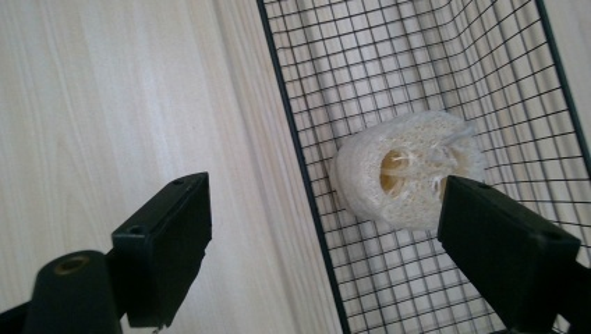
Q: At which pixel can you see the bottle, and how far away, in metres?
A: Can't see any bottle
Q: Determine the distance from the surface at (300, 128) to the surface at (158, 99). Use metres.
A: 0.112
